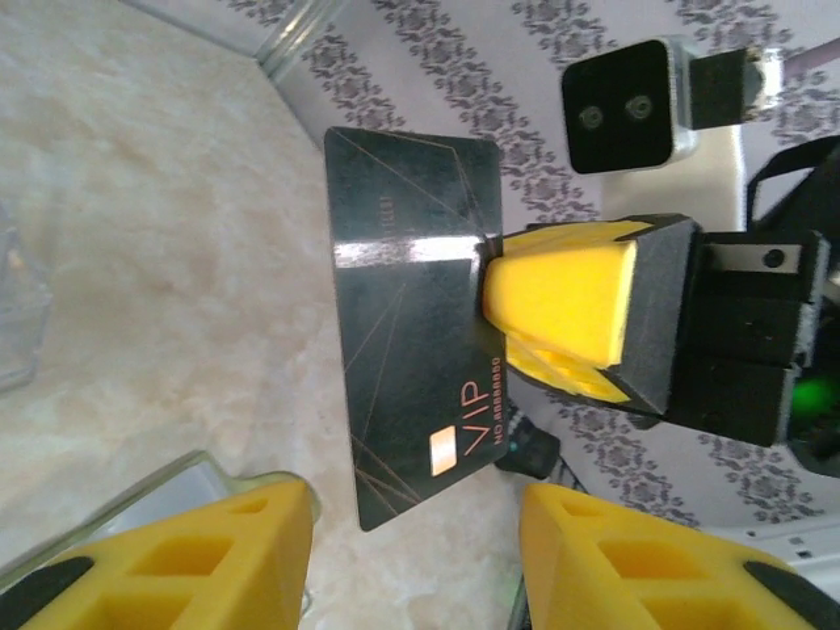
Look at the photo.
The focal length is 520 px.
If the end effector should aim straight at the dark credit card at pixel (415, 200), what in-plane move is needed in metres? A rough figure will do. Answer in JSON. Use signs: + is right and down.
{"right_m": 0.00, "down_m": -0.05}
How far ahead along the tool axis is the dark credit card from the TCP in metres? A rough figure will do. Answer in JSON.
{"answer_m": 0.05}
